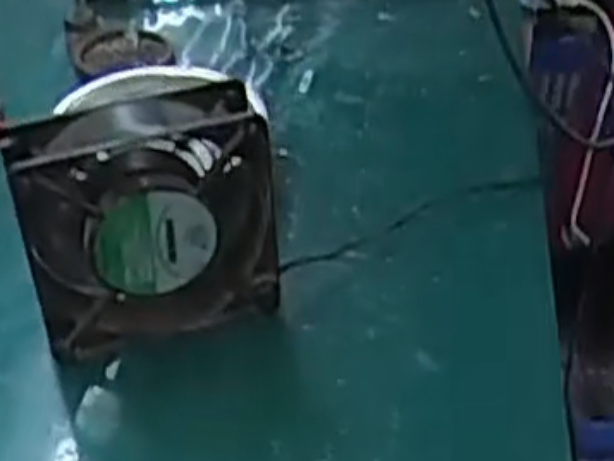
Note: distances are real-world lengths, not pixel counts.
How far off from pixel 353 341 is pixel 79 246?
0.145 metres

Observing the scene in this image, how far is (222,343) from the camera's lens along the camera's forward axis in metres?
0.574

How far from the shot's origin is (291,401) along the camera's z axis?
53.9 centimetres

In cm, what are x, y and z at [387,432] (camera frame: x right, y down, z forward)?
(3.8, 9.4, 52.3)

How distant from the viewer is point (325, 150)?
696mm

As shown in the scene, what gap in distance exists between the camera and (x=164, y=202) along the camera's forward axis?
1.727ft

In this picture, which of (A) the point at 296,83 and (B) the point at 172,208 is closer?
(B) the point at 172,208

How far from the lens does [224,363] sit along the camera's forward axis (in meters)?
0.563

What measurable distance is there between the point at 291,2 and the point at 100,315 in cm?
36.0

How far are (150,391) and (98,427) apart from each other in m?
0.036

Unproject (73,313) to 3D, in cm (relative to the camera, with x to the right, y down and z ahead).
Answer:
(-11.8, 4.2, 57.0)

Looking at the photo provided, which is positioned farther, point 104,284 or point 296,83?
point 296,83

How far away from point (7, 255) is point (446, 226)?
0.238 metres

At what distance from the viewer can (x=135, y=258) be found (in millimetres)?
541

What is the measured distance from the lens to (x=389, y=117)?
27.94 inches

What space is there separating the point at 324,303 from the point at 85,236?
131 millimetres

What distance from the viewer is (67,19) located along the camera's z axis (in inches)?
32.42

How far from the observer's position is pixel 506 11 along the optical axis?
0.873 m

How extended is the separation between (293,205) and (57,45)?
0.872ft

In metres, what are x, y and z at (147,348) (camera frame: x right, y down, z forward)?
(-0.082, 0.060, 0.574)
